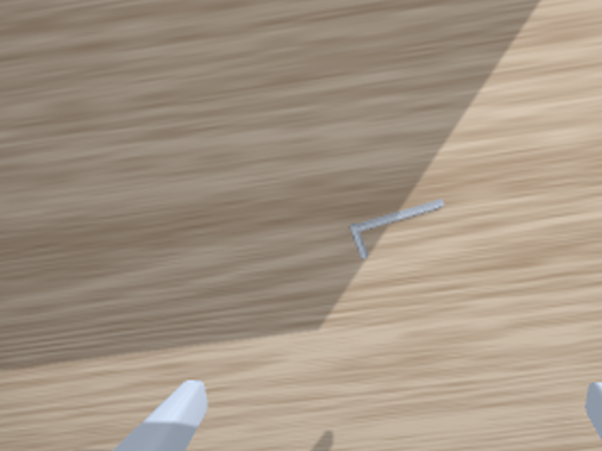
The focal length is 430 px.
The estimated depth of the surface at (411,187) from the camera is 20.5cm.
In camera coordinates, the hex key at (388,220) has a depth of 20.9cm.
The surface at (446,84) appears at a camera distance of 18.5cm.
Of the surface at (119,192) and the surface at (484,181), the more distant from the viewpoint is the surface at (119,192).
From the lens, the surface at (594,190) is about 18.7cm away.
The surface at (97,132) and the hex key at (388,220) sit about 14.2cm from each other.
